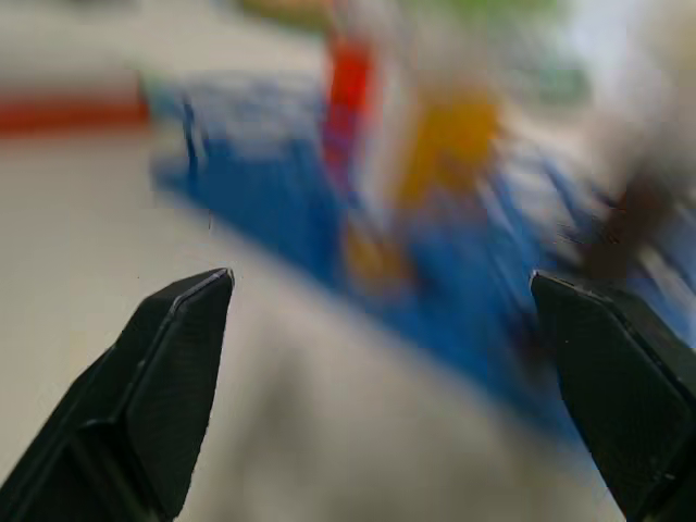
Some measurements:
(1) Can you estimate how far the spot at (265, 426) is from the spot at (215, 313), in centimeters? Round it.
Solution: around 5 cm
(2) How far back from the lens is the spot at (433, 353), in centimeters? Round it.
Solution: around 15 cm
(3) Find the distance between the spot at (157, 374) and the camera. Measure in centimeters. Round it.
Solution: around 6 cm
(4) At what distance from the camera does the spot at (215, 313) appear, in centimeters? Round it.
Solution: around 9 cm
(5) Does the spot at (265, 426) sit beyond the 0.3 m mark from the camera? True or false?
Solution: false
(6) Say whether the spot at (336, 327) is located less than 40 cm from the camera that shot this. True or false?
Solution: true
